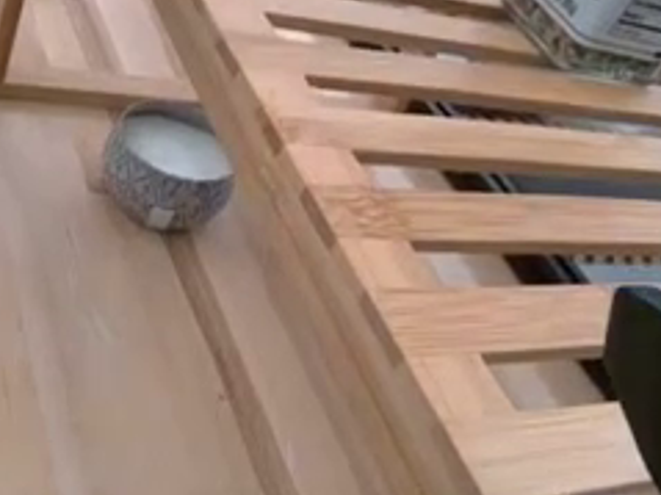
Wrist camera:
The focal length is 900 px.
I'd like the distance from the camera to the spot at [136, 319]. Report lengths in cm. Answer in JSON.
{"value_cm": 36.3}
I'm trying to tell which is farther from the camera, the spot at [300, 15] or the spot at [76, 452]. Answer in JSON.
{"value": "spot at [76, 452]"}
distance the spot at [419, 347] and the spot at [70, 117]
Report lengths in cm. Answer in JSON.
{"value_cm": 33.1}
Does the spot at [532, 150] lie farther from the camera than the spot at [214, 170]? Answer in JSON.
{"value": false}
Depth of the spot at [419, 347] from the viewer? Report lengths in cm. Answer in JSON.
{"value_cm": 15.4}
Work out how far the spot at [70, 117] is from the camera's viewpoint. Report lengths in cm. Answer in JSON.
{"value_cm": 44.0}
